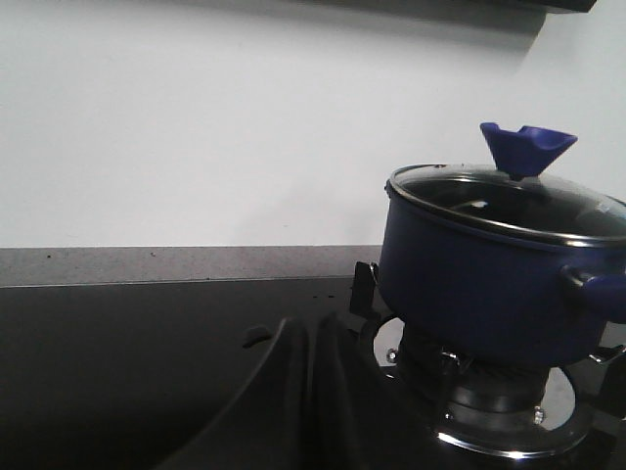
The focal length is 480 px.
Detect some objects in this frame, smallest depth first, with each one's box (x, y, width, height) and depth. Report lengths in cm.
- black gas stove: [0, 263, 626, 207]; 10.4 cm
- blue cooking pot: [379, 123, 247, 243]; 26.4 cm

